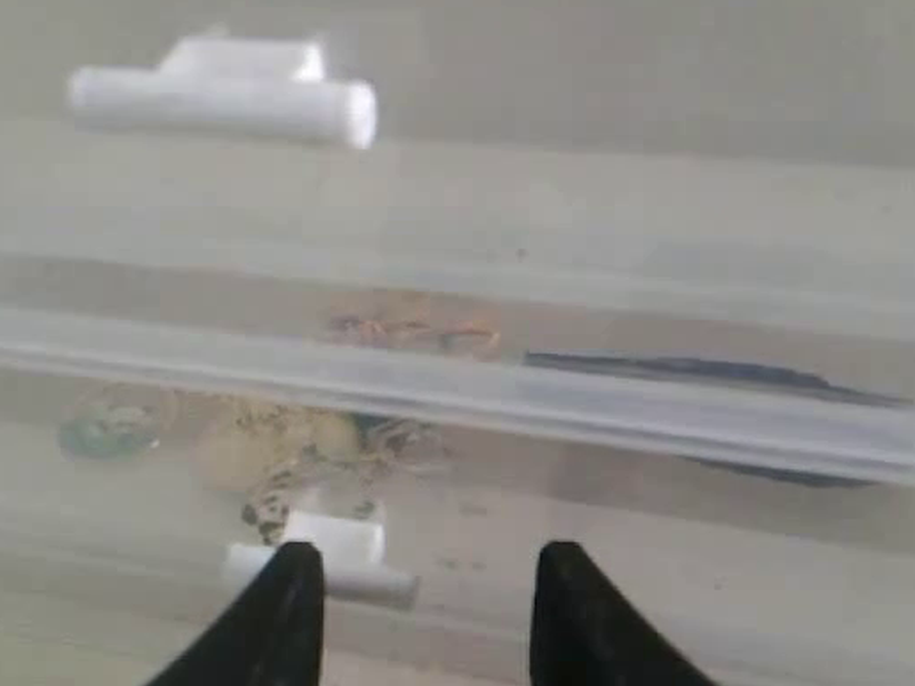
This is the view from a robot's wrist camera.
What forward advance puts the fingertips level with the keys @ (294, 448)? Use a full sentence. In the gripper's forward direction, the gap from the tips to the keys @ (294, 448) measures 2.8 in.
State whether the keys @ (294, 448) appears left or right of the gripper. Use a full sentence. In this image, the keys @ (294, 448) sits on the gripper's left.
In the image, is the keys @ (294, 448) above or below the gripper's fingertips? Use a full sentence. In the image, the keys @ (294, 448) is above the gripper's fingertips.
